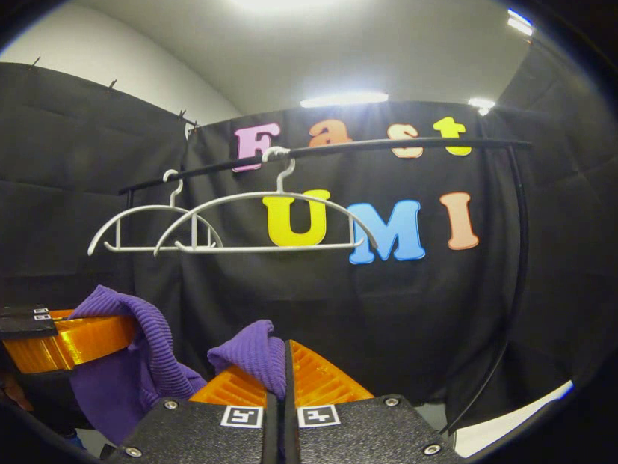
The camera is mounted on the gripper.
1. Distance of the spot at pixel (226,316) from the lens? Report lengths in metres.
1.023 metres.
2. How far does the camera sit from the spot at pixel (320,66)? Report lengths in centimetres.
206.9 centimetres.
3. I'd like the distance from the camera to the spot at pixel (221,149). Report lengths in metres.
1.235 metres.
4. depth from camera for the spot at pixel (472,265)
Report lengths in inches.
35.7 inches.
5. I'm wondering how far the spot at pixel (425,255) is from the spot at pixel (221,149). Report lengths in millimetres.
1234 millimetres.
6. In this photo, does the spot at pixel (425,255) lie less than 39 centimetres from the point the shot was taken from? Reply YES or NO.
NO.
